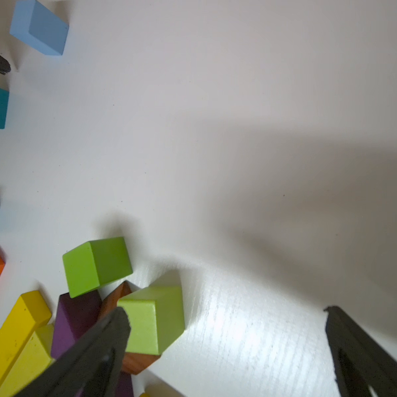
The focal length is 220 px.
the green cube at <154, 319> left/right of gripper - Left.
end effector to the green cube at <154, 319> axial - 0.024 m.
